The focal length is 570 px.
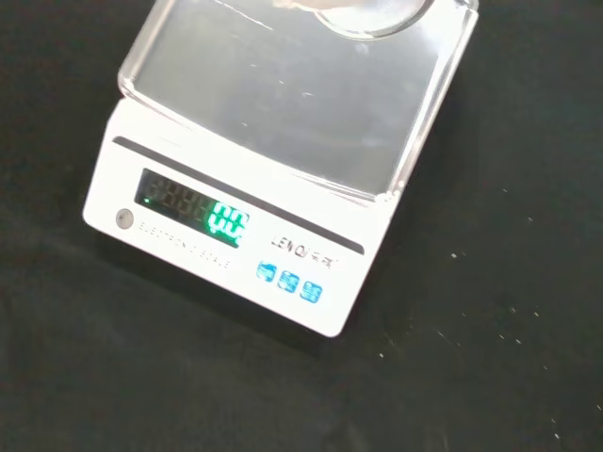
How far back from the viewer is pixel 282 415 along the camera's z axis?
39.0cm

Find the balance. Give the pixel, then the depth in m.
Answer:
(273, 170), 0.364 m

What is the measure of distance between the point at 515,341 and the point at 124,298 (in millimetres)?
274

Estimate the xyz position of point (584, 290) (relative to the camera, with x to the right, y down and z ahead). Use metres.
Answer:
(0.199, 0.045, 0.413)

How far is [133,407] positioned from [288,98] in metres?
0.229

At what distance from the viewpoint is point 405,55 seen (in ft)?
1.214

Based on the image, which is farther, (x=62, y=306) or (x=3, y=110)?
(x=3, y=110)

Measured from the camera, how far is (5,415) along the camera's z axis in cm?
38.6

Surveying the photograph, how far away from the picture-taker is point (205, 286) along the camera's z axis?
1.333 feet

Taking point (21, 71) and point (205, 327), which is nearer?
point (205, 327)

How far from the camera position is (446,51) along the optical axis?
37.1 centimetres

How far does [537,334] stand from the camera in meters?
0.406

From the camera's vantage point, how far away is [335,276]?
369 millimetres

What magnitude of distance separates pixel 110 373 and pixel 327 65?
25.1 centimetres

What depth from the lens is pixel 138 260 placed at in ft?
1.342

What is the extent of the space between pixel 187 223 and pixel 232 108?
0.266 feet

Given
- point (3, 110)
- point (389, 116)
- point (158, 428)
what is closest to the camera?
point (389, 116)

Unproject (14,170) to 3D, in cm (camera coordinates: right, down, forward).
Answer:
(-21.0, -4.1, 42.1)
